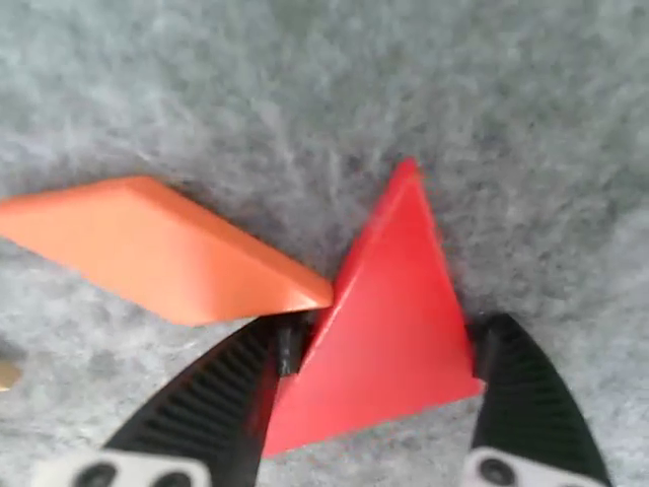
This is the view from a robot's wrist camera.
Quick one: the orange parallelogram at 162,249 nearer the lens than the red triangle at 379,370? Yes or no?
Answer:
yes
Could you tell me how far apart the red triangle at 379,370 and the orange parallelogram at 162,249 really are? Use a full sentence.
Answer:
A string stretched from the red triangle at 379,370 to the orange parallelogram at 162,249 would measure 5.9 cm.
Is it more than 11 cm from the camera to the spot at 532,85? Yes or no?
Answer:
no
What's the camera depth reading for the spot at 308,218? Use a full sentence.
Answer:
From the viewpoint of this photo, the spot at 308,218 is 9.9 cm away.
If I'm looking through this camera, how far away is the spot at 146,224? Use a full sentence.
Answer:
The estimated depth of the spot at 146,224 from the camera is 8.9 cm.
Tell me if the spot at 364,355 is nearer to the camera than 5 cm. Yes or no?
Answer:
no
